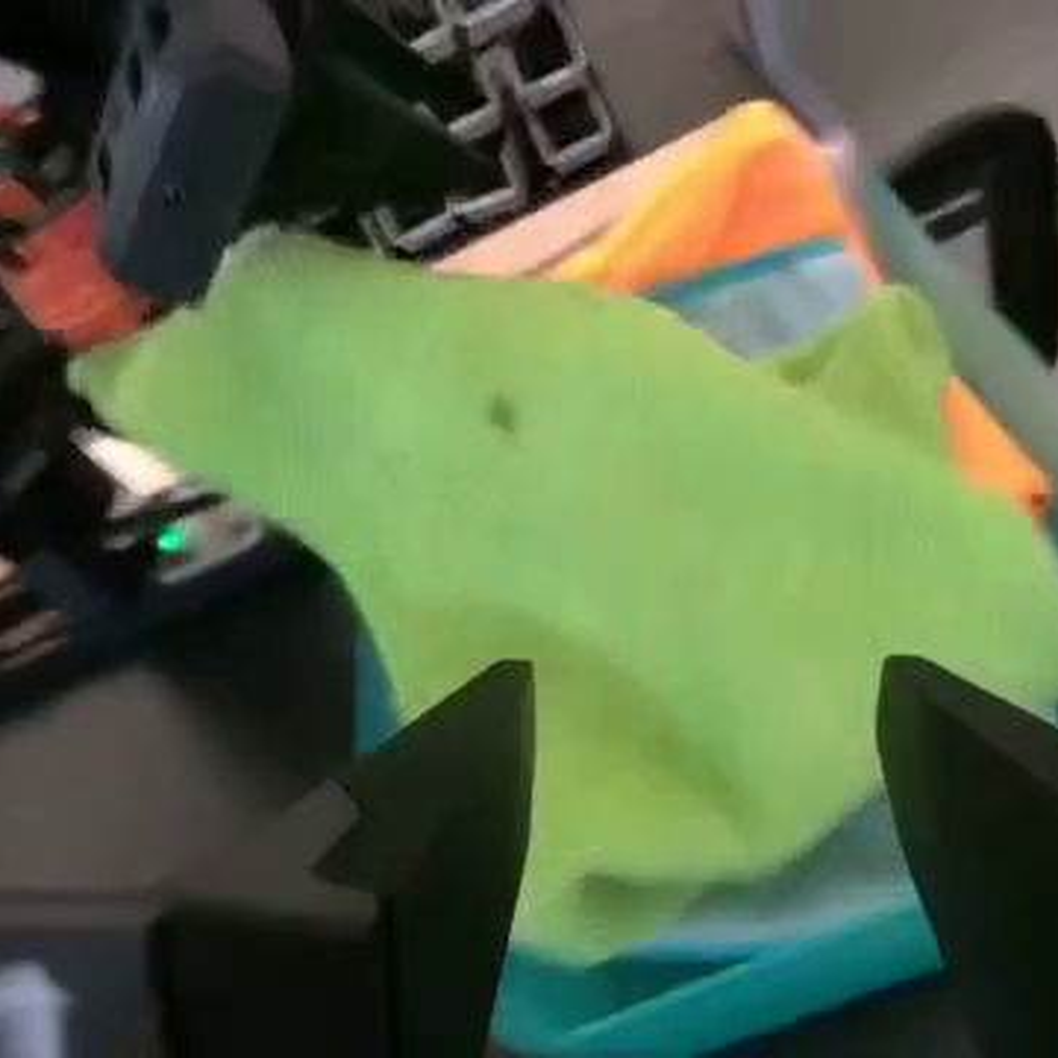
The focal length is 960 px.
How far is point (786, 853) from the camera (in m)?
0.201
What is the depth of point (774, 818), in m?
0.201
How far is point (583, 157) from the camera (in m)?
1.953
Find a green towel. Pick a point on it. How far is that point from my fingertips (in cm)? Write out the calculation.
Where the fingertips would meet: at (706, 697), depth ≈ 10.9 cm
Green towel: at (650, 515), depth ≈ 23.4 cm
Forward = object depth - fingertip depth = 23.4 - 10.9 = 12.5 cm
Right of the fingertips ≈ -0.1 cm
Down from the fingertips ≈ -2.3 cm
Straight-line distance = sqrt(forward^2 + right^2 + down^2) = sqrt(12.5^2 + (-0.1)^2 + (-2.3)^2) = 12.7 cm
